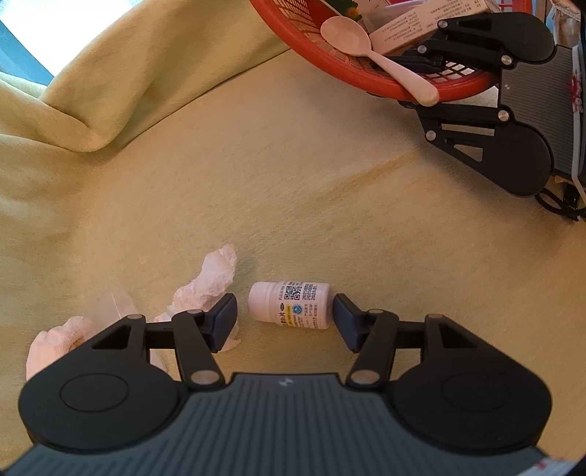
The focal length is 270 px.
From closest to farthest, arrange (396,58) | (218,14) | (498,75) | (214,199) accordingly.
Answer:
(498,75)
(396,58)
(214,199)
(218,14)

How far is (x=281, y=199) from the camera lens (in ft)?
0.68

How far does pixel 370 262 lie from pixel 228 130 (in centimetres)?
20.0

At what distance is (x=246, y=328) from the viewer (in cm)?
17.1

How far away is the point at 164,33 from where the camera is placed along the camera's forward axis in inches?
10.01

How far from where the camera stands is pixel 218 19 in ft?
0.88

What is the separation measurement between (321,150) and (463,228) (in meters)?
0.12

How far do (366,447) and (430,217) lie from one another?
0.507ft

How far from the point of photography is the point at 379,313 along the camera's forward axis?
0.327ft

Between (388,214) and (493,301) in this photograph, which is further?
(388,214)

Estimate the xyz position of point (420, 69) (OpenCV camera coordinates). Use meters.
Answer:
(0.094, -0.114, 0.152)

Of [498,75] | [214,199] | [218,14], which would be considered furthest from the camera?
[218,14]

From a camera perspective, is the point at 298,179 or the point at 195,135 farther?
the point at 195,135

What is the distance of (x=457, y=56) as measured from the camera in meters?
0.13

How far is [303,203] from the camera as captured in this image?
0.20 m

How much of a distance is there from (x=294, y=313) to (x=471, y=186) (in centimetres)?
14.7

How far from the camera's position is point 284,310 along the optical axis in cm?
13.8

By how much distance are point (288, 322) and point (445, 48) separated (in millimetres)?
200

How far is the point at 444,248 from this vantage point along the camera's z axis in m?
0.15

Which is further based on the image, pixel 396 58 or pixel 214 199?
pixel 214 199

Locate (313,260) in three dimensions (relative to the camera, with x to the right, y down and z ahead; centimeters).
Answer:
(1.7, 1.9, 17.7)

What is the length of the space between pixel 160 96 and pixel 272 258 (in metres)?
0.31

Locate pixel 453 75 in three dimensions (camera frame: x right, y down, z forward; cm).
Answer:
(11.9, -11.1, 14.6)
